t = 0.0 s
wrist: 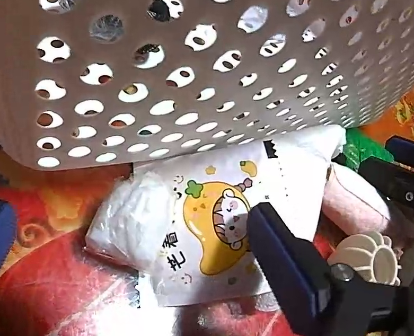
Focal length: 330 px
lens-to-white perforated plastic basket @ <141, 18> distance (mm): 64
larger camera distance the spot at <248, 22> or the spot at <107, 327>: spot at <107, 327>
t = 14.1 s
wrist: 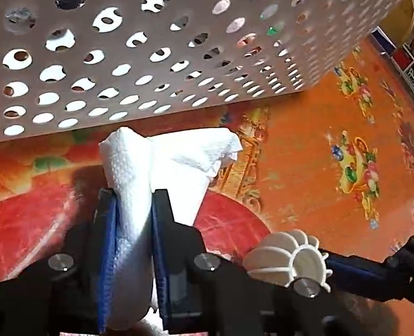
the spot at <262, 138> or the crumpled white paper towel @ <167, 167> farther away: spot at <262, 138>
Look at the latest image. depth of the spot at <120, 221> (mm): 115
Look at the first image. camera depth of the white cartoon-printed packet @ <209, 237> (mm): 128
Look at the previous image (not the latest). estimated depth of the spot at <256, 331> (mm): 139
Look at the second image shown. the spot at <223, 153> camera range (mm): 155
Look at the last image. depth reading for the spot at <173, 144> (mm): 137
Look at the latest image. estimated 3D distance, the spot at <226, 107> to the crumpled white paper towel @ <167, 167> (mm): 87
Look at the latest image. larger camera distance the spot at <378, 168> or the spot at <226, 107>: spot at <378, 168>
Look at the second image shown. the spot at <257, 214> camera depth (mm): 180
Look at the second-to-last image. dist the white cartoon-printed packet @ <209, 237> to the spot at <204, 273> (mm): 14
